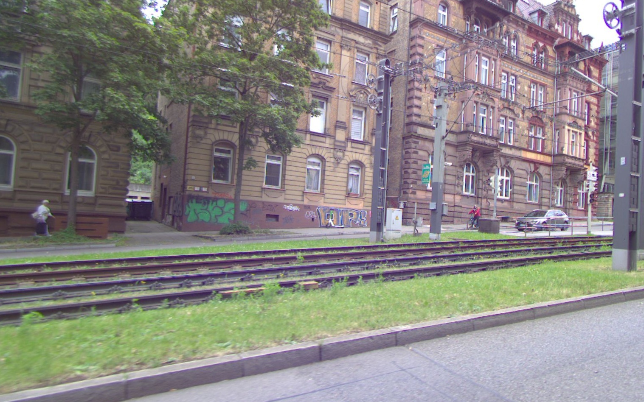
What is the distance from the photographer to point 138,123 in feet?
53.5

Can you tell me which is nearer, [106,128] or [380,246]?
[380,246]

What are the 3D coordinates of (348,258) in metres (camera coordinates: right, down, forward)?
(0.70, 1.43, 10.81)

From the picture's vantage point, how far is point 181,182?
22739mm

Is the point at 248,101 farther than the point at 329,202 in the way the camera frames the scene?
No

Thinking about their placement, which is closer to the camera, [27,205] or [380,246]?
[380,246]

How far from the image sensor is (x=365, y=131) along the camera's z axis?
2770 centimetres

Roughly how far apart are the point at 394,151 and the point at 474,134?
6343mm

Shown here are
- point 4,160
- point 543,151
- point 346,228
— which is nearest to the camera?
point 4,160

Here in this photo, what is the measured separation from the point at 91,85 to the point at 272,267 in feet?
40.9

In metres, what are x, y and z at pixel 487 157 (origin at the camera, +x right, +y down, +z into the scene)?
(13.28, -3.30, 32.72)

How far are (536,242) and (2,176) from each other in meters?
22.3

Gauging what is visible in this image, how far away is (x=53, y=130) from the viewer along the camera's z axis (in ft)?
63.2

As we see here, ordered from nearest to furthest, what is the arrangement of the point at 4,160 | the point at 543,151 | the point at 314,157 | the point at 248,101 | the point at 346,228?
the point at 248,101
the point at 4,160
the point at 346,228
the point at 314,157
the point at 543,151

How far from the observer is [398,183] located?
30.3 metres

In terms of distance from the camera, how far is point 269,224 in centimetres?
2426

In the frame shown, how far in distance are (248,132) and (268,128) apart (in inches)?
149

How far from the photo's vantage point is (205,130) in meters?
22.5

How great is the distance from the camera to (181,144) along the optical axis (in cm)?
2353

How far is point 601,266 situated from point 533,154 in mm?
31164

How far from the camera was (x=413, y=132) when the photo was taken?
2956cm

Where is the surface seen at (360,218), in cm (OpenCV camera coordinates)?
(254, 111, 2739)

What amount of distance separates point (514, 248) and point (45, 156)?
19.5 meters
